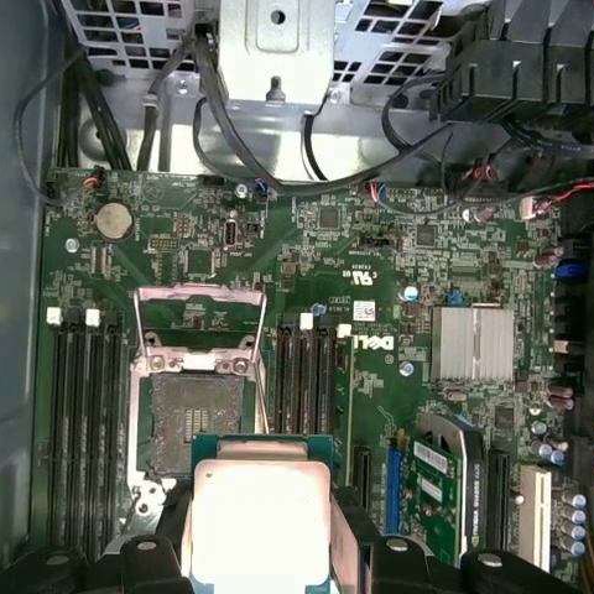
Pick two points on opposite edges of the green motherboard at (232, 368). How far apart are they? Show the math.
Actual span ≈ 29.7 cm
Edge pixels: (37, 362), (546, 378)
Apparent span = √((546 - 37)² + (378 - 362)²) = 509 px
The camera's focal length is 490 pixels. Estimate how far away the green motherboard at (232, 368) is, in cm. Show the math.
Depth = focal length · actual span / apparent span = 490 · 29.7 / 509 = 28.6 cm
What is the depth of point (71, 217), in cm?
27.8
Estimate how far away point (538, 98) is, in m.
0.22
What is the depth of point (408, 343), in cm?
28.7
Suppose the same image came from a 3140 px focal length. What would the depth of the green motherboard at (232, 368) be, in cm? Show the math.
Depth = focal length · actual span / apparent span = 3140 · 29.7 / 509 = 183.2 cm
